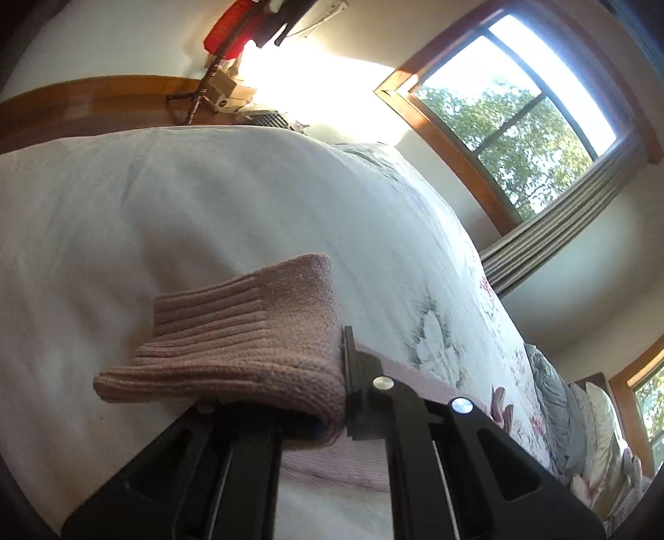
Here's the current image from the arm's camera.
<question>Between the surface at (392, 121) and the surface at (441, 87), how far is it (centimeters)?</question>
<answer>51.6</answer>
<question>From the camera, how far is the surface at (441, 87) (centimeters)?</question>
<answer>141.0</answer>
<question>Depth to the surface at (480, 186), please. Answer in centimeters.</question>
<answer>150.4</answer>
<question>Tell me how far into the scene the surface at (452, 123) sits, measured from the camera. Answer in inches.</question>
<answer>59.1</answer>
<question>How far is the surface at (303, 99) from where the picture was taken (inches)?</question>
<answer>65.9</answer>
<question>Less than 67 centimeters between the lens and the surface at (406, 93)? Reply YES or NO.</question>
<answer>NO.</answer>
